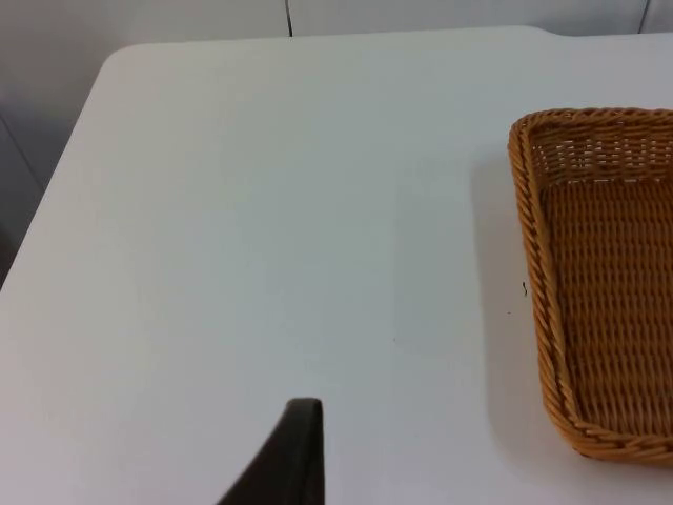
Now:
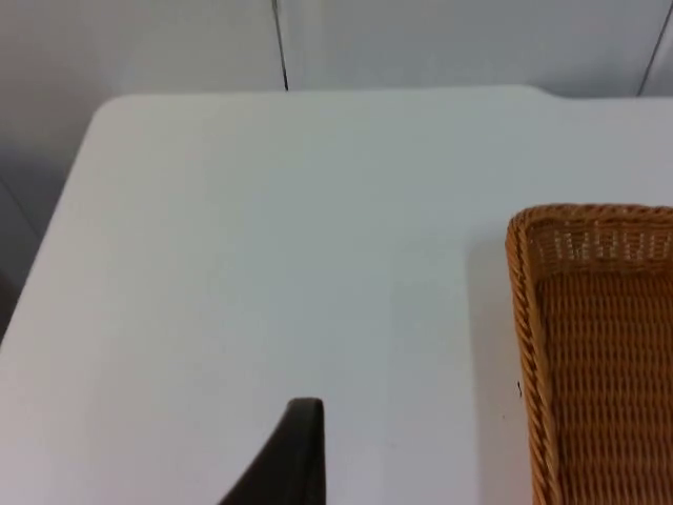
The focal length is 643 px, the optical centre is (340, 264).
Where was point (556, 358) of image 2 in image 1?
[561, 255]
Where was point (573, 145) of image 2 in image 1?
[574, 76]
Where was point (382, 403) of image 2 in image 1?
[387, 301]
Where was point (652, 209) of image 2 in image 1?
[652, 112]
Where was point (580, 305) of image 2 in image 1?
[584, 209]
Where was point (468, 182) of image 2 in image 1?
[470, 110]
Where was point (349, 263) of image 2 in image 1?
[353, 182]
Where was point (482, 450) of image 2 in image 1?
[487, 340]
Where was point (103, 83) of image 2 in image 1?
[112, 33]
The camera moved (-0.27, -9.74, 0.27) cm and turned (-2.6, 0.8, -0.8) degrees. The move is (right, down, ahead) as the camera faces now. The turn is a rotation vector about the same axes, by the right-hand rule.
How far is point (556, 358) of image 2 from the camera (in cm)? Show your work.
Match in image 1: (561, 255)
Lens distortion: small
Corrected for the turn = (561, 255) rotated by (2.6, -0.8, 0.8) degrees = (552, 229)
Disparity in y = 229 - 358 = -129 px
Pixels from centre = 229 - 264 = -35 px
Depth = (focal length * move down - pixels from centre * move ahead) / disparity = (643 * (-9.74) - (-35) * 0.27) / (-129) = (-6262.82 - (-9.45)) / (-129) = -6253.37 / (-129) = 48.5 cm
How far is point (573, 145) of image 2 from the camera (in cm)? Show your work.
Match in image 1: (574, 76)
Lens distortion: small
Corrected for the turn = (574, 76) rotated by (2.6, -0.8, 0.8) degrees = (570, 48)
Disparity in y = 48 - 145 = -97 px
Pixels from centre = 48 - 264 = -216 px
Depth = (focal length * move down - pixels from centre * move ahead) / disparity = (643 * (-9.74) - (-216) * 0.27) / (-97) = (-6262.82 - (-58.32)) / (-97) = -6204.5 / (-97) = 64.0 cm
